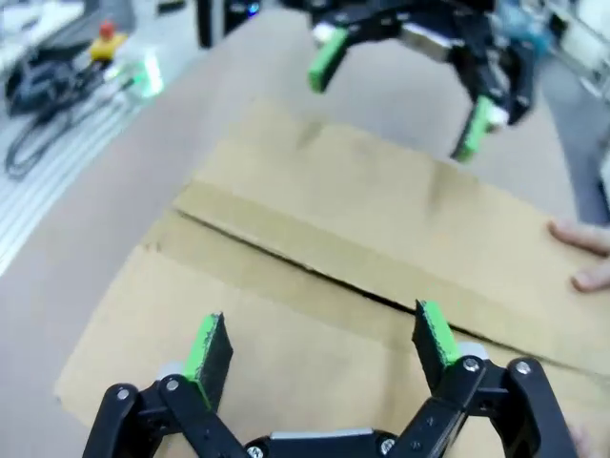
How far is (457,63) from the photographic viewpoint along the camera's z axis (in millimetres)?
190

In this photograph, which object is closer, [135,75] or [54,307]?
[54,307]

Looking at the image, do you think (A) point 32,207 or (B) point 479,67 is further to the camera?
(A) point 32,207

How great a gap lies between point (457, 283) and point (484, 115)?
3.79 inches

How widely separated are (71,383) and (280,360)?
0.100 meters

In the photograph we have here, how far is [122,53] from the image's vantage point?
525 mm

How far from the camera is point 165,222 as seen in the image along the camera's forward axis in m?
0.178

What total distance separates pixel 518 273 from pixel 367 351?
12.1 cm

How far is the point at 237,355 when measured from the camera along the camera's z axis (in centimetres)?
14.7

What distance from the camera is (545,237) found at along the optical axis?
0.218m

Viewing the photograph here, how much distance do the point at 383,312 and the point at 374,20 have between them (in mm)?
171

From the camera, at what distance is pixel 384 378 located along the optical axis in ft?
0.495

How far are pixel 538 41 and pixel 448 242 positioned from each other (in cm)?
362.1

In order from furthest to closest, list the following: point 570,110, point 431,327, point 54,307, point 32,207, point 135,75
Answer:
1. point 570,110
2. point 135,75
3. point 32,207
4. point 54,307
5. point 431,327

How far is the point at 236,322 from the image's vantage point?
0.156 metres

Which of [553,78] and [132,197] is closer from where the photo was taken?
[132,197]

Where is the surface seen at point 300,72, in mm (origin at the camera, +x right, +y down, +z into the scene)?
(-7, -233, 457)

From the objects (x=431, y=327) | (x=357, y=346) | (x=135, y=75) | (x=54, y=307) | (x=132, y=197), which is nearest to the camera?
(x=431, y=327)

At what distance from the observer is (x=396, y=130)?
0.415 meters

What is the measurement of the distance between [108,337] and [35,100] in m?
0.698

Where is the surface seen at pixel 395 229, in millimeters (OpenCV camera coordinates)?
(53, -4, 200)

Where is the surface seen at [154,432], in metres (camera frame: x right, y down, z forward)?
(-0.049, 0.063, 0.093)

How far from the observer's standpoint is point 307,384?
14.5cm
